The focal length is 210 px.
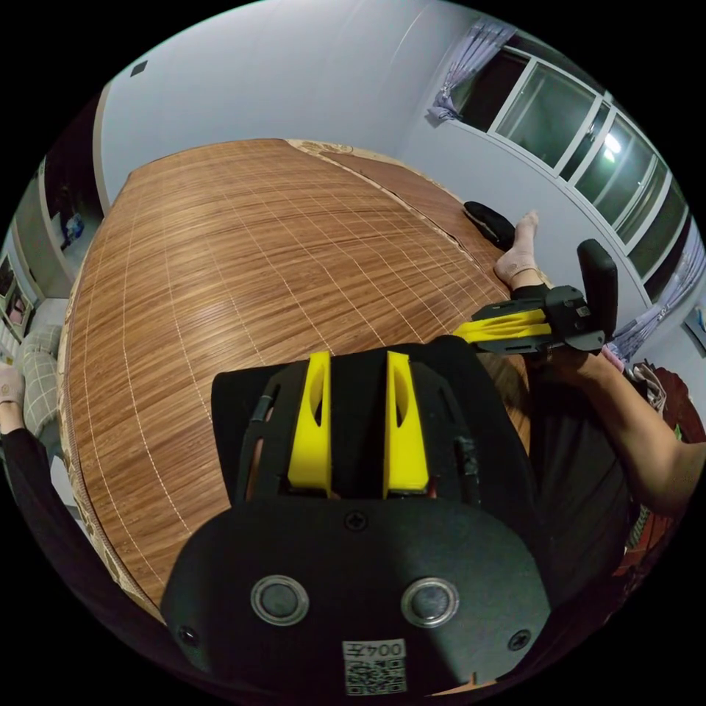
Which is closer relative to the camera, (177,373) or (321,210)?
(177,373)

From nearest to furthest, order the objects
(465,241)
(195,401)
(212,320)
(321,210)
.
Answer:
(195,401), (212,320), (321,210), (465,241)

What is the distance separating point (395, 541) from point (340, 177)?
877mm

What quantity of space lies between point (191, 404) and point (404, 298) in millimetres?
340

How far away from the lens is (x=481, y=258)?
1.891 ft

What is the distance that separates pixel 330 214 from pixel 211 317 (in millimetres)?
362

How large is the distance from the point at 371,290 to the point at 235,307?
0.205 m

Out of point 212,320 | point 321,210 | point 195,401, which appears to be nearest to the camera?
point 195,401

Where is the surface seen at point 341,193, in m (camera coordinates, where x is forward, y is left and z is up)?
(0.488, 0.047, 0.482)

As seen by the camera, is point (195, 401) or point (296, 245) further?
point (296, 245)

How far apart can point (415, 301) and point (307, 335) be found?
20.2 cm

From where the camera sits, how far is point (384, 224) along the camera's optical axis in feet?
1.492

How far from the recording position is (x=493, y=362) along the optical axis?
13.51 inches

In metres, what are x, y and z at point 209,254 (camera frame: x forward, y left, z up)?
(0.258, 0.240, 0.170)

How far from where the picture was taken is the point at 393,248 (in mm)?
407

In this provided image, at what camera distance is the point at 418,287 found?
0.368m

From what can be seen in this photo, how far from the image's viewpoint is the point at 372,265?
14.00 inches

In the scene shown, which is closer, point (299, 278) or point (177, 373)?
point (177, 373)

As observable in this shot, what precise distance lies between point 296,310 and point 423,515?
0.262m

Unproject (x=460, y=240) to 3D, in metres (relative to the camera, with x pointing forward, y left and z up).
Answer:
(0.569, -0.339, 0.393)

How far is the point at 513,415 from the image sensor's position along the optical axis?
0.304 meters

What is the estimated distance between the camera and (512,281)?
53.1cm

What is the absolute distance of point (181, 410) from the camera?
16.2 cm
